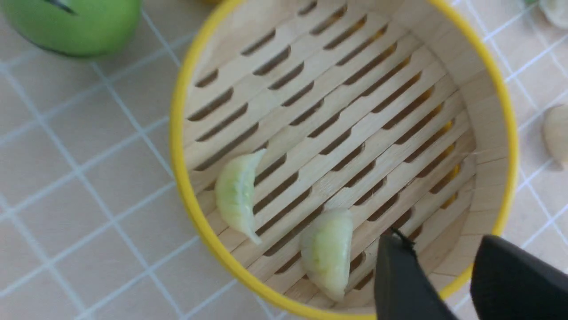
[request] What distance separates the surface at (245, 242) from the camera (inches)? A rough figure will do. Just the number.
[reply] 9
[request] Give the depth of the surface at (416, 26) relative to the camera. (in inches) A rough figure will do. Just the number.
[reply] 10
[request] depth of the surface at (418, 276)
(in inches) A rough figure will do. Just the number.
[reply] 4
[request] I'd like the distance from the camera to the surface at (323, 206). (in inches) A rough figure will do. Just the number.
[reply] 10
[request] What distance is the surface at (477, 146) from the camera at (inches)? A rough figure will do. Just the number.
[reply] 11
[request] Camera-to-surface at (309, 286) range (inches)? A rough figure will do. Just the number.
[reply] 9
[request] How much distance separates the camera from the surface at (522, 202) (inches)? A rough figure will do. Just the number.
[reply] 13
